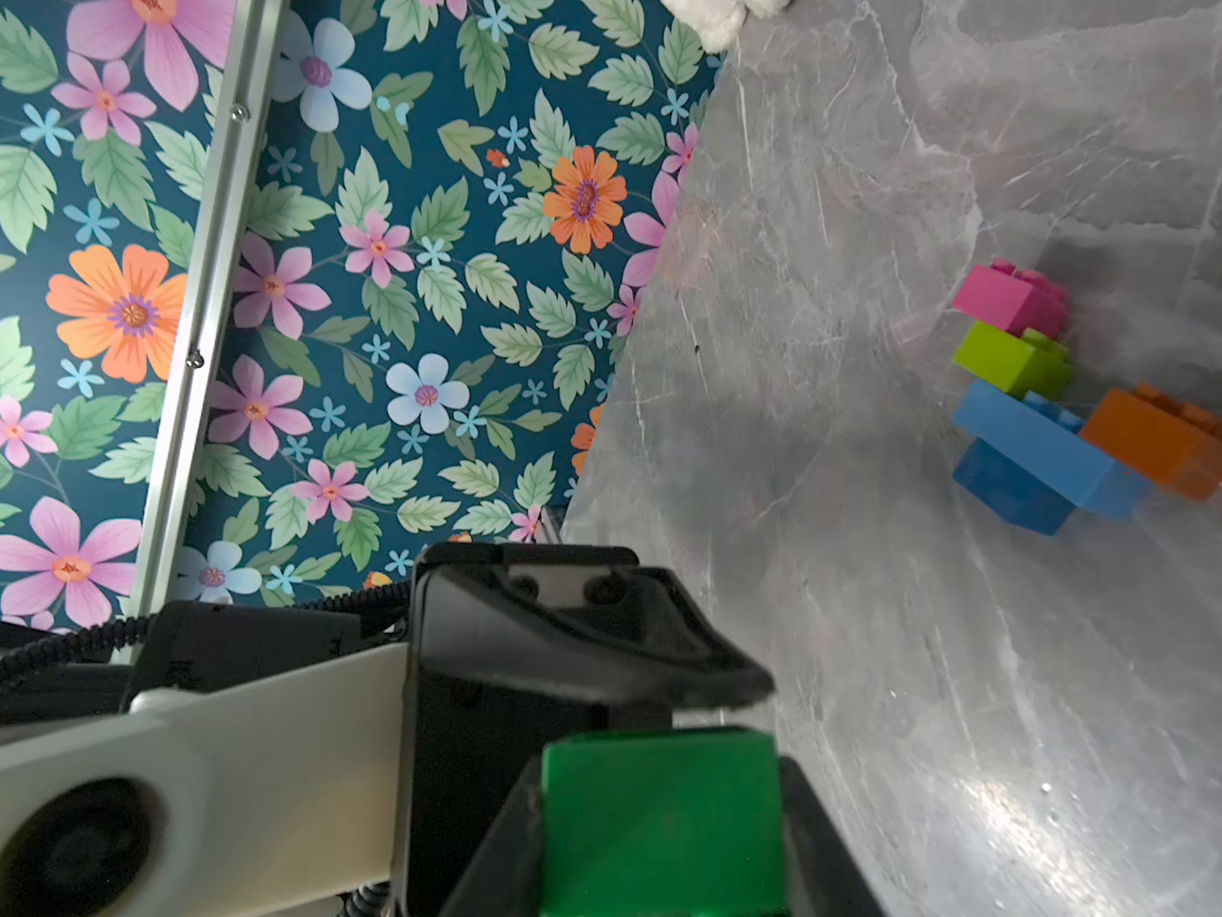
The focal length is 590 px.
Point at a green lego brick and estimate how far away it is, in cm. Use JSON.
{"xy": [1023, 363], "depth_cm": 23.6}
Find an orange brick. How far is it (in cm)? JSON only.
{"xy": [1171, 440], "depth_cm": 18.9}
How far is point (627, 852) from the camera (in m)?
0.078
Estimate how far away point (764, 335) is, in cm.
43.8
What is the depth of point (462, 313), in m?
0.654
